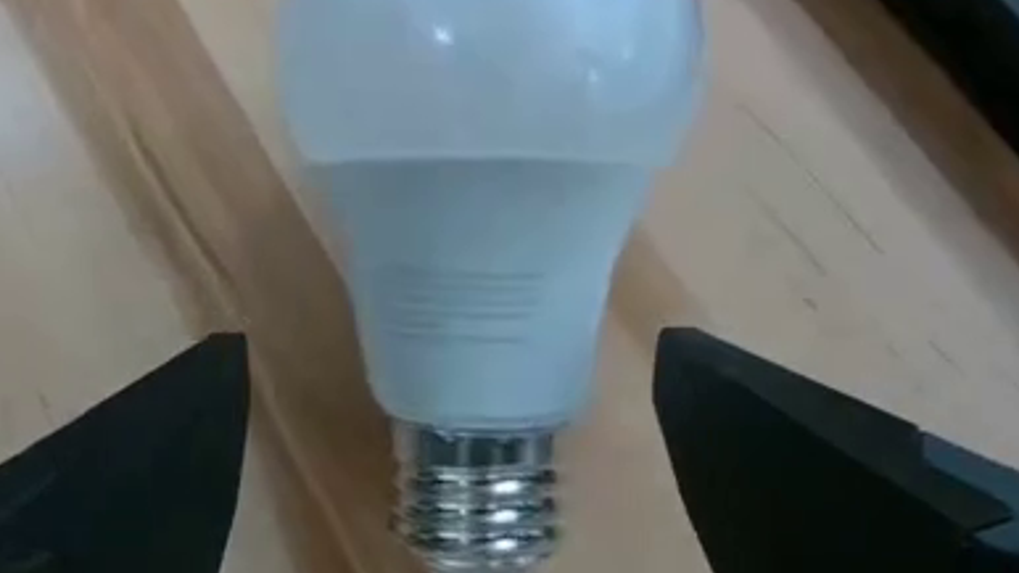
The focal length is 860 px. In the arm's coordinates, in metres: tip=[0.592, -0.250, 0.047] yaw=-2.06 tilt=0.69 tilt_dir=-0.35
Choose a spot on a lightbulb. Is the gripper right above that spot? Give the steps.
Lightbulb: at (492, 22)
Where the gripper would land: (480, 366)
Gap right in the picture ≈ 0.003 m
Gap up in the picture ≈ 0.033 m
Picture right, in the arm's axes = (cos(yaw), sin(yaw)) = (cos(-2.06), sin(-2.06)) = (-0.470, -0.883)
Picture up, in the arm's axes = (-sin(yaw), cos(yaw)) = (0.883, -0.470)
Move = gap right × picture right + gap up × picture up = 0.003 × (-0.470, -0.883) + 0.033 × (0.883, -0.470) = (0.028, -0.018) m
New position = tip + move = (0.592, -0.250) + (0.028, -0.018) = (0.620, -0.268) m
Length of the move = √(0.028² + (-0.018)²) = 0.033 m
Lined up (within 0.02 m)? 0.033 ≥ 0.02, so no
